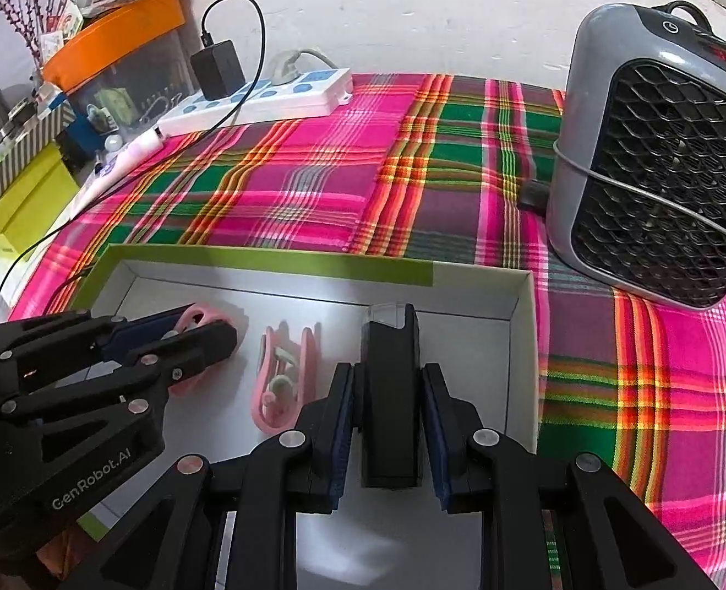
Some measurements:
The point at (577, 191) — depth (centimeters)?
The camera is 11.1 centimeters from the point at (577, 191).
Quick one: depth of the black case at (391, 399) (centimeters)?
Approximately 10.4 centimeters.
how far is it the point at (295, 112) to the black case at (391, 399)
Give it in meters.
Somewhere around 0.286 meters.
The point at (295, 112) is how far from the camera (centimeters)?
It's 28.7 centimeters away.
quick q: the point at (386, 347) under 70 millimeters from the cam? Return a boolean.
false
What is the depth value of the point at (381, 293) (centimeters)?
Its depth is about 14.4 centimeters.
